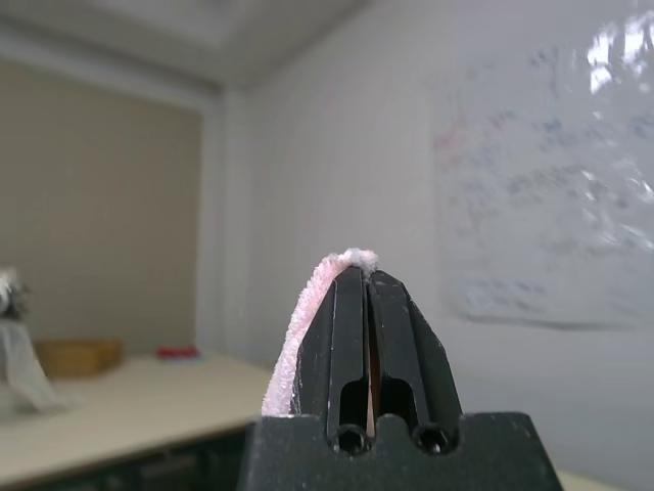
How far away from the viewer does pixel (x=179, y=448) sit, in meters?
1.06
depth from camera for pixel (x=541, y=23)
Measure in meters.
1.27
farther from camera: pixel (x=61, y=251) than pixel (x=235, y=190)? (yes/no)
no
Is it the case that pixel (x=619, y=166) lies farther from the camera than pixel (x=301, y=250)? (yes/no)
no
Pixel (x=44, y=217) — depth, in meters?
2.09
So how far is pixel (x=619, y=166) from pixel (x=301, y=250), in meters?
1.44
